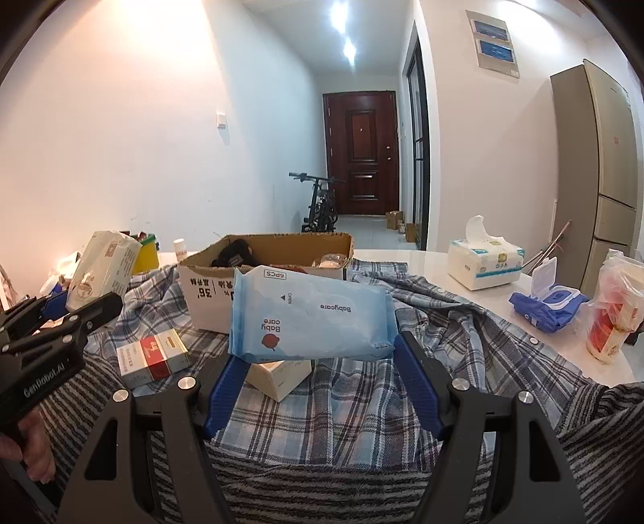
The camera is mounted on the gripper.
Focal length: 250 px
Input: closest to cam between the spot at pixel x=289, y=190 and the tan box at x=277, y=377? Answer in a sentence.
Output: Between the spot at pixel x=289, y=190 and the tan box at x=277, y=377, the one that comes first in depth is the tan box at x=277, y=377.
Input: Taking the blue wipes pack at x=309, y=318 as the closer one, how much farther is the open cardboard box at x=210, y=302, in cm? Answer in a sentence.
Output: Measured from the camera, the open cardboard box at x=210, y=302 sits behind the blue wipes pack at x=309, y=318 by 17.7 cm.
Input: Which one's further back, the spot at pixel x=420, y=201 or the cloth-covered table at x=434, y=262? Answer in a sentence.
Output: Seen from the camera, of the spot at pixel x=420, y=201 and the cloth-covered table at x=434, y=262 the further one is the spot at pixel x=420, y=201.
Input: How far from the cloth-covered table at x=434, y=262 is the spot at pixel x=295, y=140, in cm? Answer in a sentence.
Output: The segment joining the spot at pixel x=295, y=140 and the cloth-covered table at x=434, y=262 has a length of 241.2 cm.
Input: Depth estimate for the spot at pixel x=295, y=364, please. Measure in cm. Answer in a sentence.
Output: The spot at pixel x=295, y=364 sits 20.9 cm from the camera.
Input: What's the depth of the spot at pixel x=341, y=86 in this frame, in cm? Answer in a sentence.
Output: The range from the camera to the spot at pixel x=341, y=86 is 326.8 cm.
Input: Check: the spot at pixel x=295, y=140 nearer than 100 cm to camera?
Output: No.
